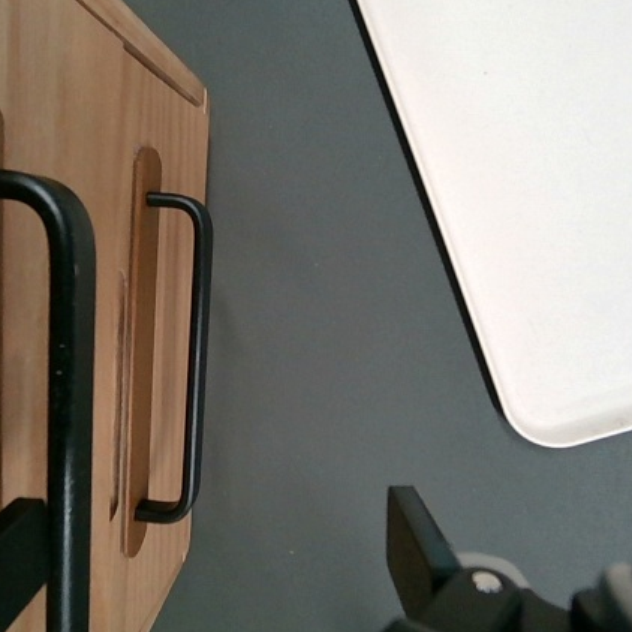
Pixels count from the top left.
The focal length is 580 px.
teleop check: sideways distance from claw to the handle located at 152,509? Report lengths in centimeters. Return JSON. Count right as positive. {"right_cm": -4}
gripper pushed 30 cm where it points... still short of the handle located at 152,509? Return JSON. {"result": false}
